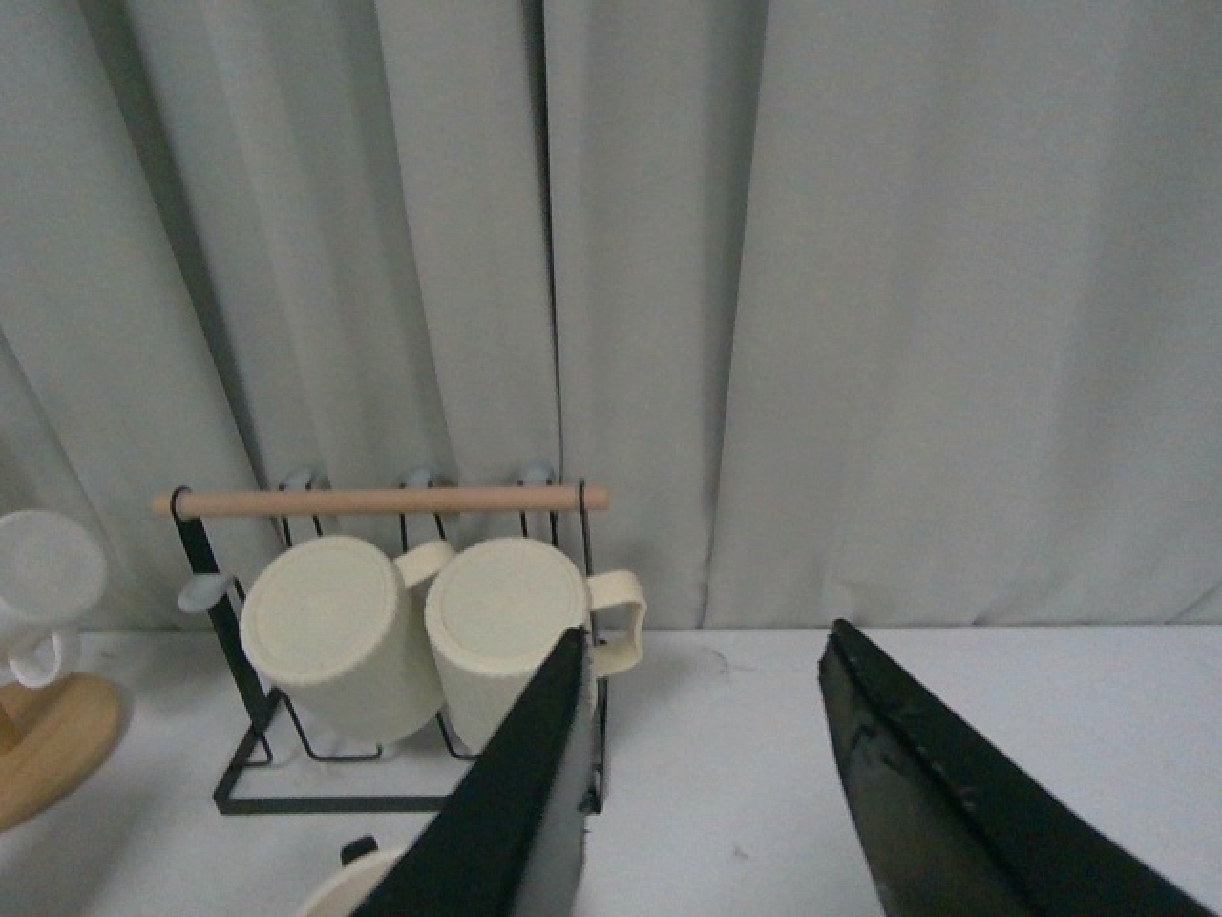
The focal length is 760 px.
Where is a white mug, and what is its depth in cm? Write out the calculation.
Pixel: (52, 564)
Edge pixels: (53, 512), (53, 681)
Apparent span = 681 - 512 = 169 px
Physical span ≈ 9.1 cm
Depth = focal length · physical span / apparent span = 760 · 9.1 / 169 = 40.9 cm
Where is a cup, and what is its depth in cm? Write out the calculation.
Pixel: (506, 597)
Edge pixels: (438, 668), (615, 571)
Apparent span = √((615 - 438)² + (668 - 571)²) = 202 px
Physical span ≈ 9.4 cm
Depth = focal length · physical span / apparent span = 760 · 9.4 / 202 = 35.4 cm
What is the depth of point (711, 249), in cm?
39.0
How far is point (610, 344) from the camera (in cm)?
41.2
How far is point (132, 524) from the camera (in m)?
0.495
